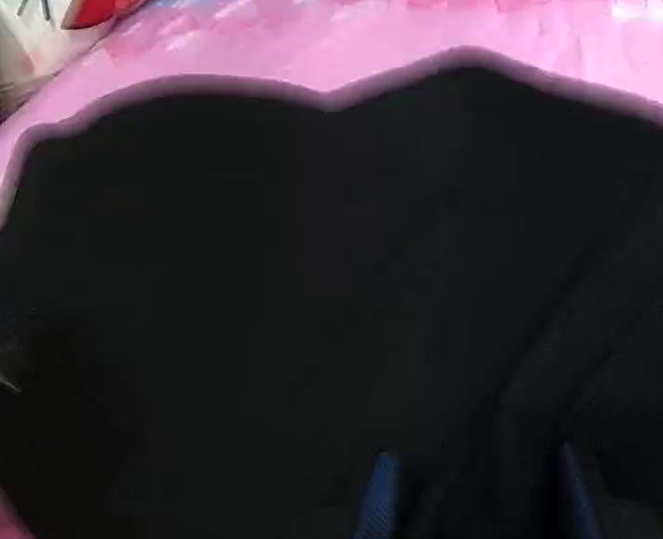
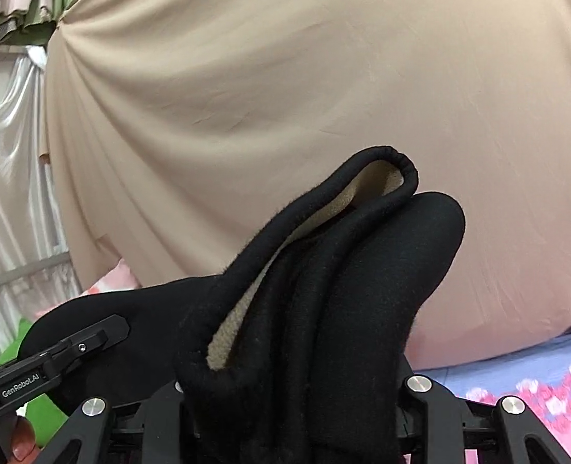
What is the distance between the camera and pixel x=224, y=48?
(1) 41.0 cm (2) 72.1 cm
1
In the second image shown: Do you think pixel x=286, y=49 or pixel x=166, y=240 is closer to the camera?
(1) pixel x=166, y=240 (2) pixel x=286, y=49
2
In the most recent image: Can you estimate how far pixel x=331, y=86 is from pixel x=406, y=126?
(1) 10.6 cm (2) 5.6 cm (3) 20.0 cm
1
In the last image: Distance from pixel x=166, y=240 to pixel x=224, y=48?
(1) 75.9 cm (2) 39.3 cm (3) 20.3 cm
2
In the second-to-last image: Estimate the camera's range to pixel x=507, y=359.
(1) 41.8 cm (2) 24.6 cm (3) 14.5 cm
3
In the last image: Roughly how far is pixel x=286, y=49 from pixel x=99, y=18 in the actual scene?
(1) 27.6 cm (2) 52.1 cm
2
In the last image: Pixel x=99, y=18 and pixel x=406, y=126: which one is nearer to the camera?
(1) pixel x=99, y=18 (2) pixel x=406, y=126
2
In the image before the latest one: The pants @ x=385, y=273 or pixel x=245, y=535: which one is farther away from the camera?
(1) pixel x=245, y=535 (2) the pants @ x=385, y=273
2
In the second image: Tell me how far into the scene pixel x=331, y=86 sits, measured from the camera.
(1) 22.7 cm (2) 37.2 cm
2
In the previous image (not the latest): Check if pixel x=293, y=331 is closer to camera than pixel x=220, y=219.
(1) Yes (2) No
1
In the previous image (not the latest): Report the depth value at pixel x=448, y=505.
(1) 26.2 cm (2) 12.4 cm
2
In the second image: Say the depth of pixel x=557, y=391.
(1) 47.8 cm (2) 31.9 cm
2
